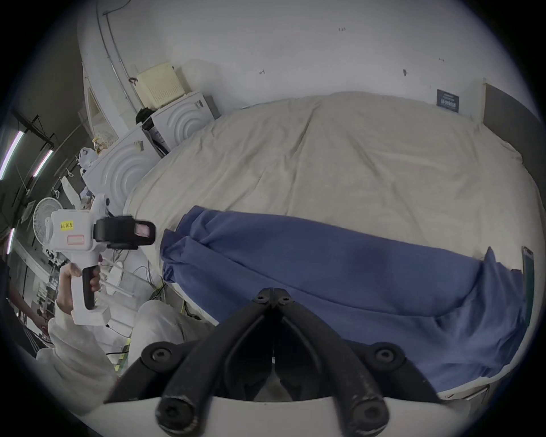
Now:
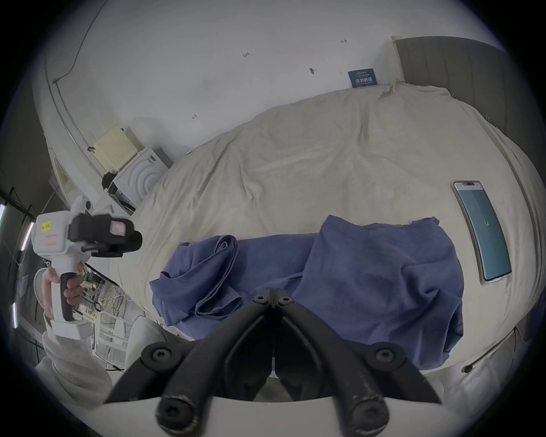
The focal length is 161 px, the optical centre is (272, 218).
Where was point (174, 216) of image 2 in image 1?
[245, 170]
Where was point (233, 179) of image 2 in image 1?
[348, 152]
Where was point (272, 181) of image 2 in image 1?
[410, 177]
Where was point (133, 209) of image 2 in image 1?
[166, 152]
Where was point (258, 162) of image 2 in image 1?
[378, 144]
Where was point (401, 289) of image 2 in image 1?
moved
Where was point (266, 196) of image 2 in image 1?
[410, 193]
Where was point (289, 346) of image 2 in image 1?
on the gripper
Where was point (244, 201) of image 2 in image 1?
[381, 187]
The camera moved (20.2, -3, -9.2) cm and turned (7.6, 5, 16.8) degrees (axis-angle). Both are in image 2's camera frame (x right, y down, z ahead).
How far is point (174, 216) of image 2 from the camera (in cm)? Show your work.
Same point in image 1: (245, 170)
Lens distortion: too large to triangulate
Depth ≈ 46.4 cm
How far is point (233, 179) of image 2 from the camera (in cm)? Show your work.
Same point in image 1: (348, 152)
Lens distortion: too large to triangulate
Depth ≈ 42.6 cm
